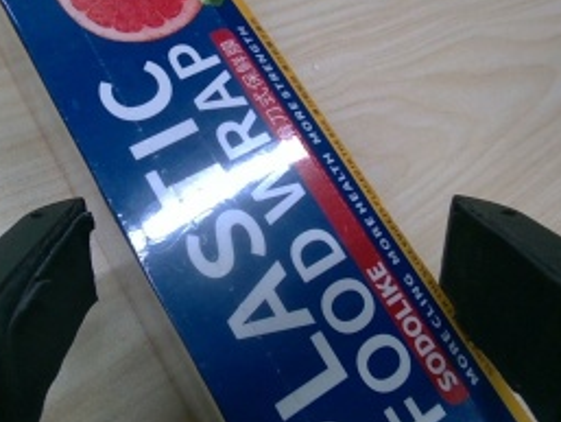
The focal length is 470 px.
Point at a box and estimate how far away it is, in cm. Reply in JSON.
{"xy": [295, 289], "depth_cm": 8.4}
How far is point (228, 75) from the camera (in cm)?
9.6
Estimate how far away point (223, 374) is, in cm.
7.8
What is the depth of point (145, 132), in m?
0.09
